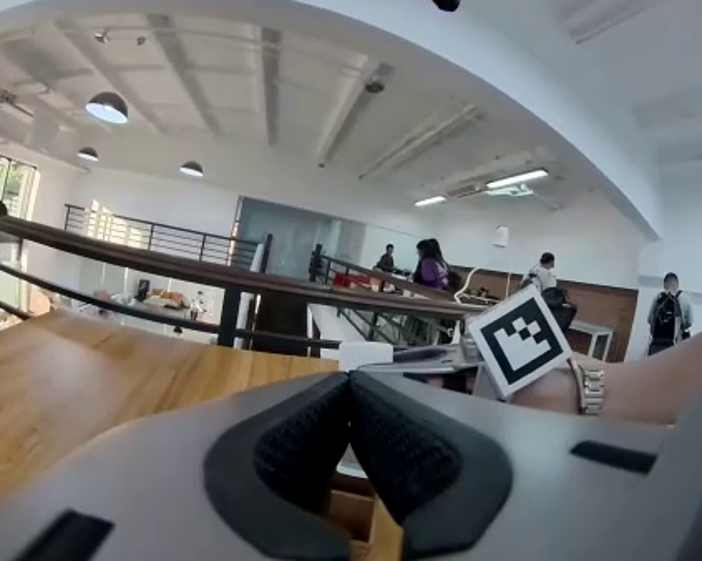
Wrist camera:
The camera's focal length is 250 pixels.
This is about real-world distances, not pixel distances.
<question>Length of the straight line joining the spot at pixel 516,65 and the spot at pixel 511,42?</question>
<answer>0.254 metres</answer>
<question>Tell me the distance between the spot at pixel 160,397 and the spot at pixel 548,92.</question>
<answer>2.552 metres</answer>
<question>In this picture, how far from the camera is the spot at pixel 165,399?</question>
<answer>0.463 metres</answer>
